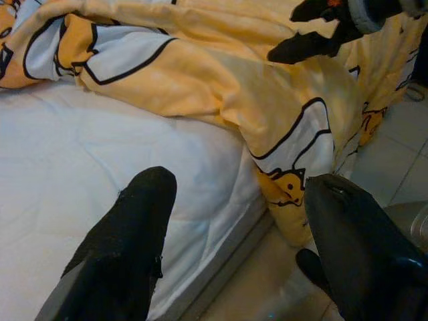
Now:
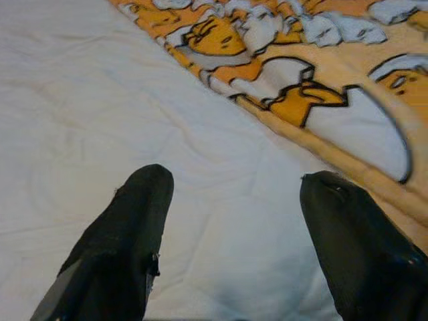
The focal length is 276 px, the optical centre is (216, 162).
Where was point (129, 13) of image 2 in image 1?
out of view
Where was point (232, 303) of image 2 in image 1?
out of view
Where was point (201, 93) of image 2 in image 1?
out of view
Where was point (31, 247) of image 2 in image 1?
out of view
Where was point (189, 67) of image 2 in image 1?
out of view
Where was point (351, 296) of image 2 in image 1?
on the gripper
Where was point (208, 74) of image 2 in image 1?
out of view
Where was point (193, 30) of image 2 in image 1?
out of view
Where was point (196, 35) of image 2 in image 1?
out of view
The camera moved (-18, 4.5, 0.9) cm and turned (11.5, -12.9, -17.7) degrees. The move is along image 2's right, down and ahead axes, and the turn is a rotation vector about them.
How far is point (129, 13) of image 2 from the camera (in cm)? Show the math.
Match in image 1: out of view, so can't triangulate
Depth ~ 66.2 cm
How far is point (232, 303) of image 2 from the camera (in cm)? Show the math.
Match in image 1: out of view, so can't triangulate
Depth ~ 24.8 cm
